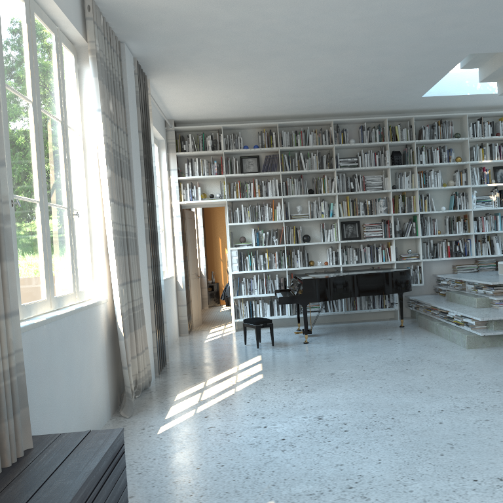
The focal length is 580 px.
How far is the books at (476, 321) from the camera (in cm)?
661.1
